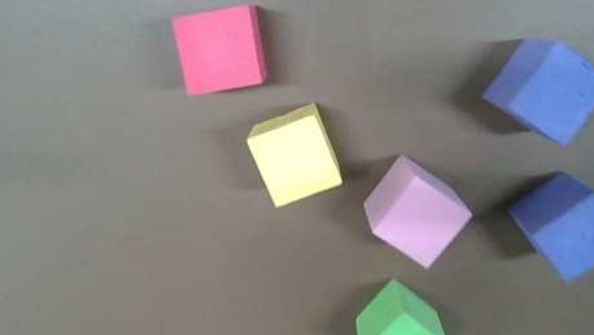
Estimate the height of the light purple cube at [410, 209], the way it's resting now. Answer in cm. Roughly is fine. 6 cm
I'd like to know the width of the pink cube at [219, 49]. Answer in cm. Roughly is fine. 6 cm
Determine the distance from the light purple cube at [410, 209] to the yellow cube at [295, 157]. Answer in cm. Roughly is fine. 10 cm
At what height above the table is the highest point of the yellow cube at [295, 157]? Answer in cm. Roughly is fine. 6 cm
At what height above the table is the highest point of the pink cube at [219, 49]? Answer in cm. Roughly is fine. 6 cm
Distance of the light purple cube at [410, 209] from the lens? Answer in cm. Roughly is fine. 42 cm
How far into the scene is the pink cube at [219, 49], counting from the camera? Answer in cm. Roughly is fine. 38 cm
